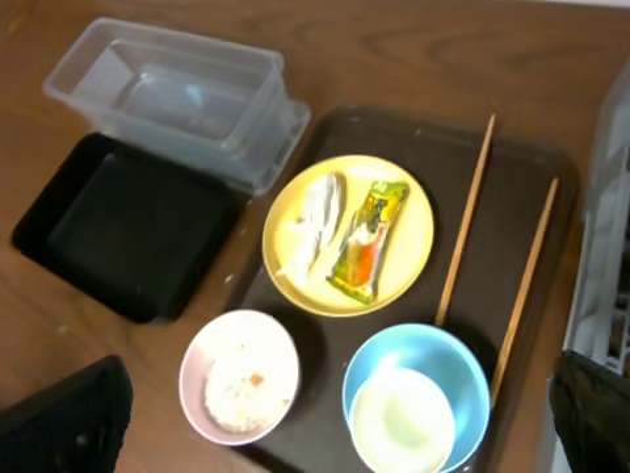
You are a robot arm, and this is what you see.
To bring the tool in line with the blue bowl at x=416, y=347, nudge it right.
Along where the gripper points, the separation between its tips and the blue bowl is twenty-three centimetres.
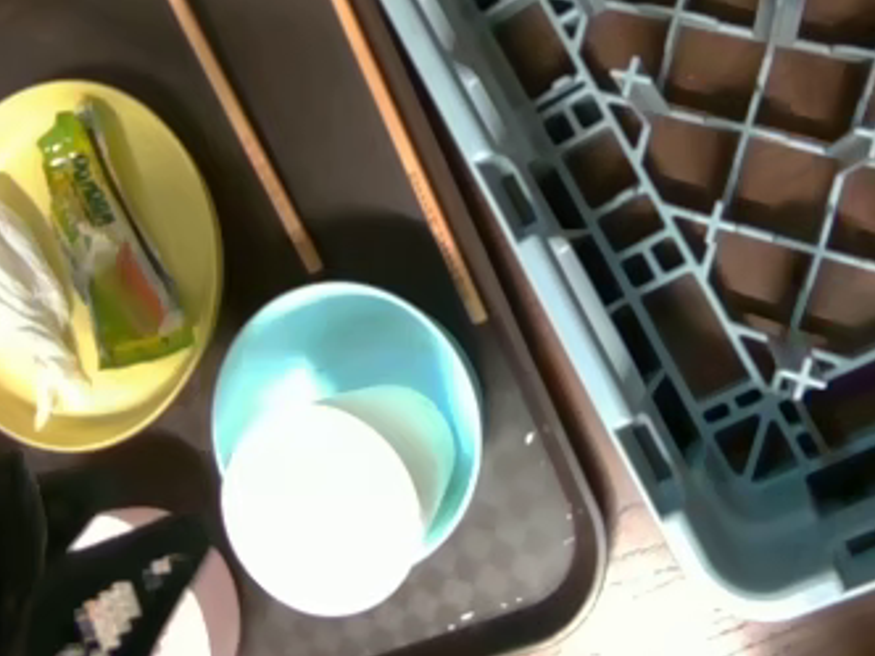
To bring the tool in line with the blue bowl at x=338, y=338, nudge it left.
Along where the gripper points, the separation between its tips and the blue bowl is twenty-three centimetres.
